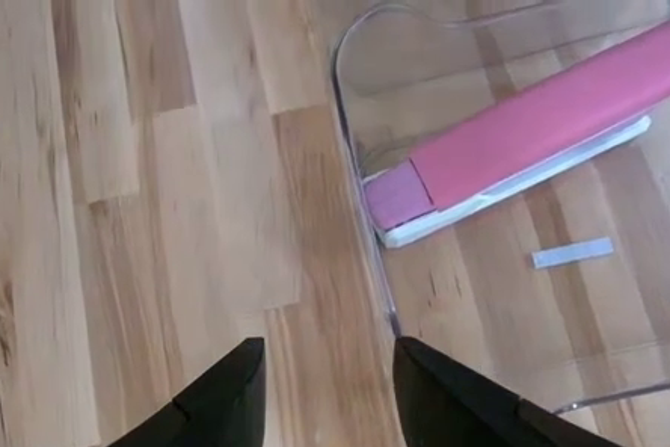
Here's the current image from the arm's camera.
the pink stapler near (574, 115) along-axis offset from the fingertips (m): 0.130
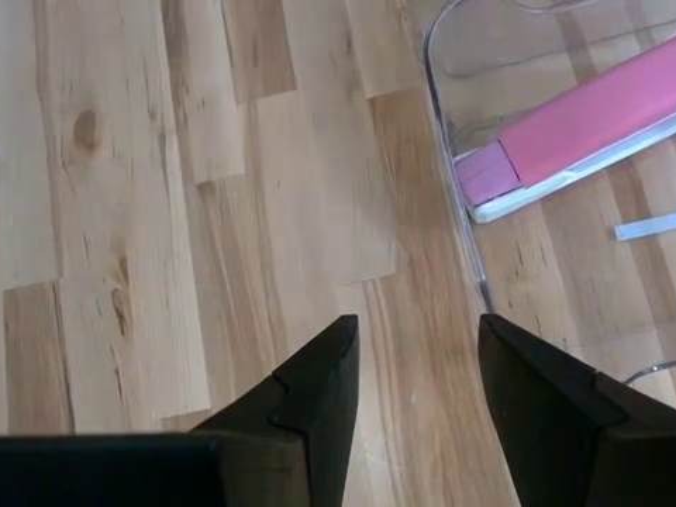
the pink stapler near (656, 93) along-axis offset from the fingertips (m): 0.129
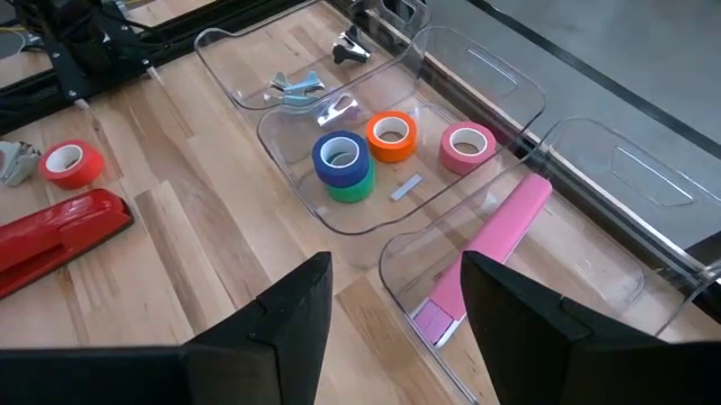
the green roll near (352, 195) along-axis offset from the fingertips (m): 0.295
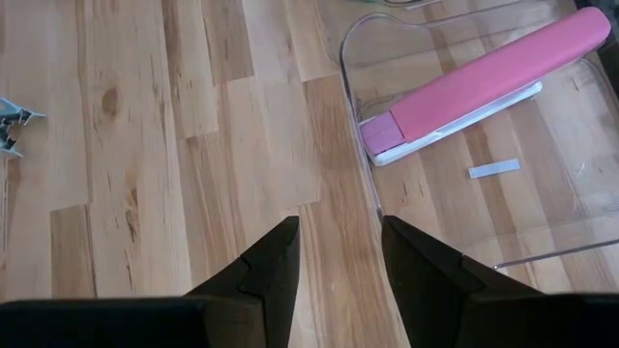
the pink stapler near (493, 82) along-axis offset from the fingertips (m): 0.131
